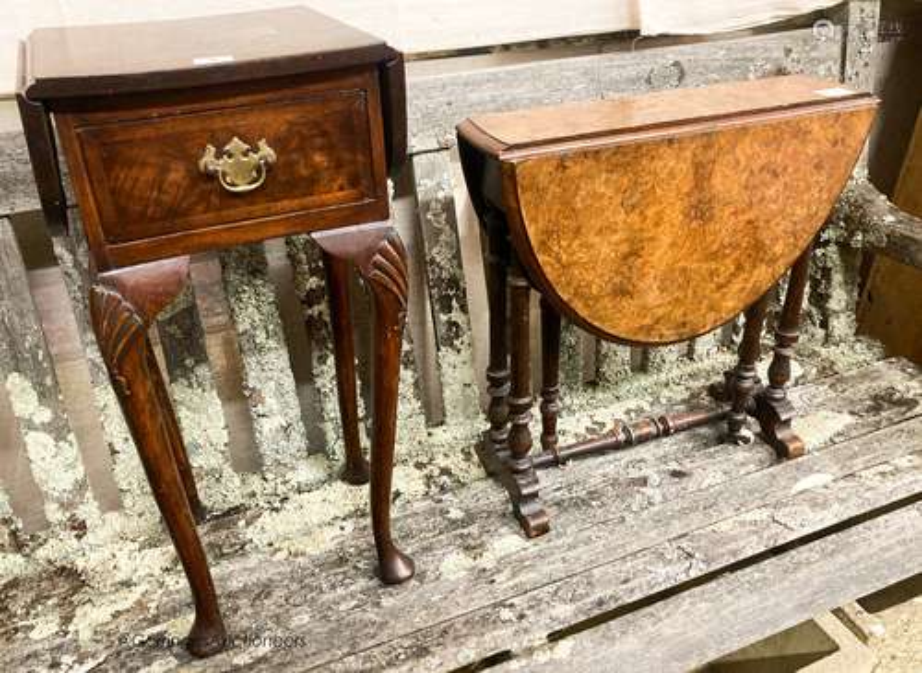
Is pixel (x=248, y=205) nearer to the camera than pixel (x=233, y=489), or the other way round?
pixel (x=248, y=205)

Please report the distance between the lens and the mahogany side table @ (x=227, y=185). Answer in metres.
1.165

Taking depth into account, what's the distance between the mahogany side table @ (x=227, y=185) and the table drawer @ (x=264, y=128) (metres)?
0.066

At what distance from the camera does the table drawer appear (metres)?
1.164

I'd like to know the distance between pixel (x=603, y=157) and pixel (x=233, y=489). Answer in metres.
0.665

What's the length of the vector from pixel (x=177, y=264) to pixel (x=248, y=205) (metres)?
0.090

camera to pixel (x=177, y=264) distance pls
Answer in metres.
1.181

